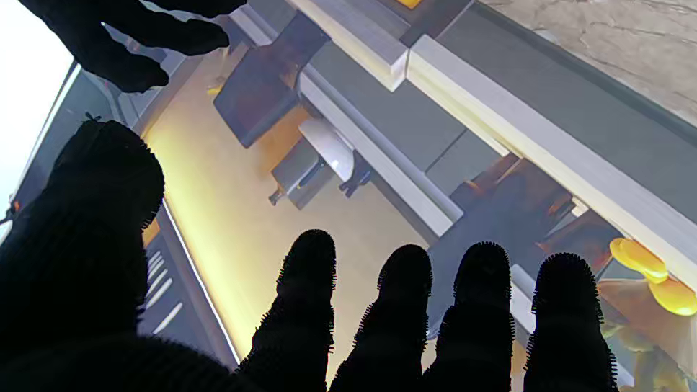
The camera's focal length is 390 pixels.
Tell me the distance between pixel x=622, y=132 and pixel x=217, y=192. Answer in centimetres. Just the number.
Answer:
65.6
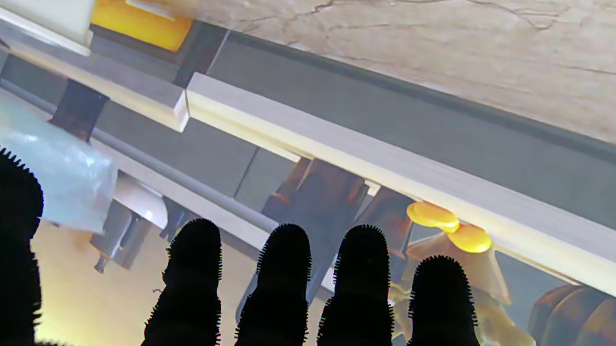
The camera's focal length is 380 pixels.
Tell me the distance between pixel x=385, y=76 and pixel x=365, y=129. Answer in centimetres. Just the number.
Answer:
7.4
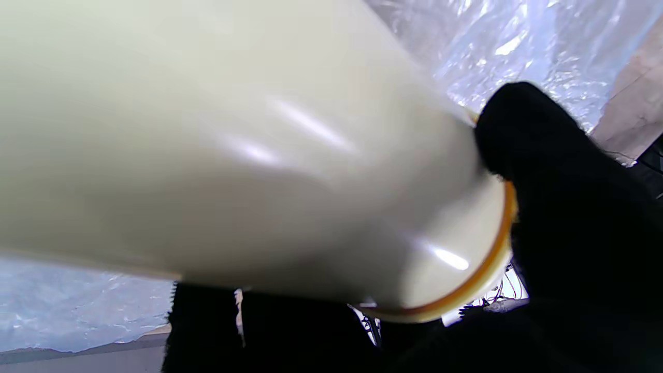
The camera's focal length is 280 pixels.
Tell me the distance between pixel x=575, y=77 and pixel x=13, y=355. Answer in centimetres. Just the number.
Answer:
55.7
